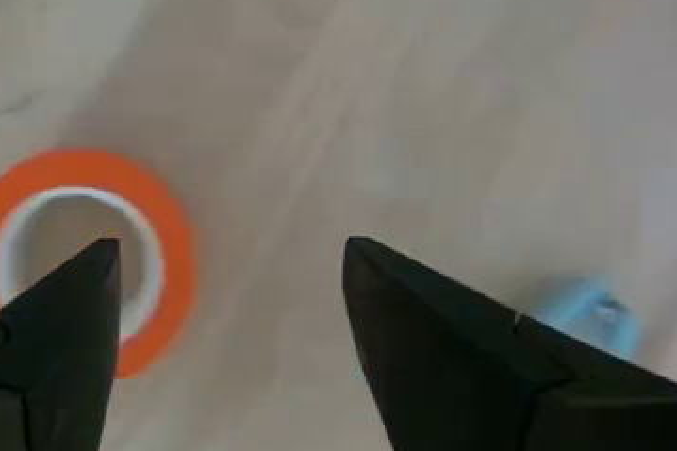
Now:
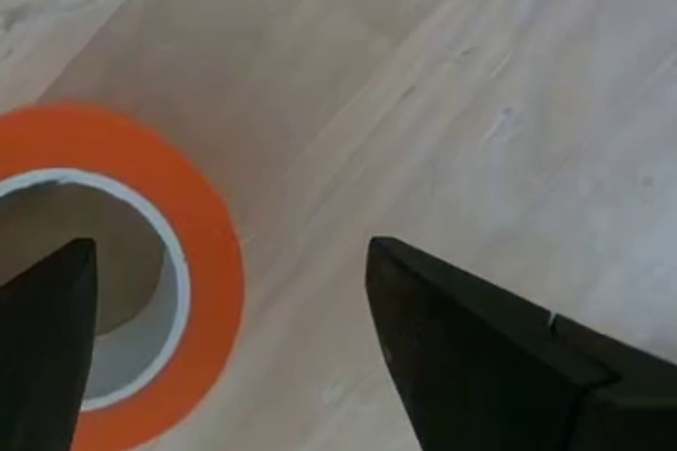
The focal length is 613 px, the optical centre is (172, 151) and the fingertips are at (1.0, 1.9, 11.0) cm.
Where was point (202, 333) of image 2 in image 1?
[173, 290]
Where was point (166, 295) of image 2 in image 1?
[148, 271]
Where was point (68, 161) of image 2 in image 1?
[73, 181]
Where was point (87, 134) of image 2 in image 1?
[82, 163]
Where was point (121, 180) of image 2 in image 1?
[110, 191]
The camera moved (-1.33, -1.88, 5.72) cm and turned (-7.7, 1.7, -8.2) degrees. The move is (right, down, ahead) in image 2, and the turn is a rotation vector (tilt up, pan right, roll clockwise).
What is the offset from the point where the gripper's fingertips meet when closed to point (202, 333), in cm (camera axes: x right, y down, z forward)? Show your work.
In image 1: (173, 290)
Lens distortion: small
With the camera's turn undone = (173, 290) rotated by (7.7, -1.7, 8.2) degrees = (141, 203)
Disparity in y = 203 - 333 = -130 px
Pixels from centre = 203 - 151 = 52 px
Depth = (focal length * move down - pixels from centre * move ahead) / disparity = (613 * (-1.88) - 52 * 5.72) / (-130) = (-1152.44 - 297.44) / (-130) = -1449.88 / (-130) = 11.2 cm
Right of the camera = (x - centre x) * depth / focal length = (202 - 172) * 11.2 / 613 = 0.5 cm
Down from the camera = (y - centre y) * depth / focal length = (333 - 151) * 11.2 / 613 = 3.3 cm
Offset = (right, down, depth) - fingertips = (0.5, 3.3, 11.2) - (1.0, 1.9, 11.0) = (-0.5, 1.4, 0.2) cm
Between the fingers? maybe
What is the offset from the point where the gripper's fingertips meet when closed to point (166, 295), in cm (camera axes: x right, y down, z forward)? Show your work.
In image 1: (148, 271)
Lens distortion: small
With the camera's turn undone = (148, 271) rotated by (7.7, -1.7, 8.2) degrees = (120, 182)
Disparity in y = 182 - 295 = -113 px
Pixels from centre = 182 - 151 = 31 px
Depth = (focal length * move down - pixels from centre * move ahead) / disparity = (613 * (-1.88) - 31 * 5.72) / (-113) = (-1152.44 - 177.32) / (-113) = -1329.76 / (-113) = 11.8 cm
Right of the camera = (x - centre x) * depth / focal length = (166 - 172) * 11.8 / 613 = -0.1 cm
Down from the camera = (y - centre y) * depth / focal length = (295 - 151) * 11.8 / 613 = 2.8 cm
Offset = (right, down, depth) - fingertips = (-0.1, 2.8, 11.8) - (1.0, 1.9, 11.0) = (-1.1, 0.9, 0.8) cm
Between the fingers? maybe
